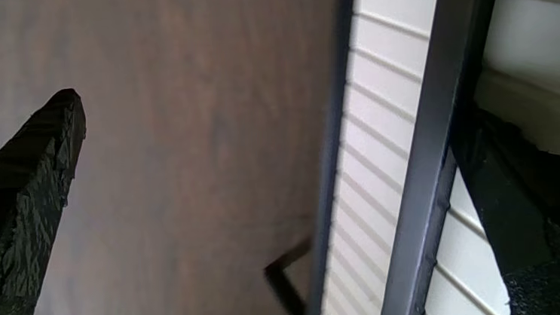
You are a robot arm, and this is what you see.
pixel (x=298, y=143) depth value: 44.8 cm
pixel (x=246, y=265) to pixel (x=142, y=111) straight line: 20.5 cm
pixel (x=142, y=111) camera distance: 37.1 cm
pixel (x=246, y=265)/pixel (x=319, y=5) farther from lens: pixel (x=246, y=265)
depth reading for pixel (x=142, y=169): 39.5 cm
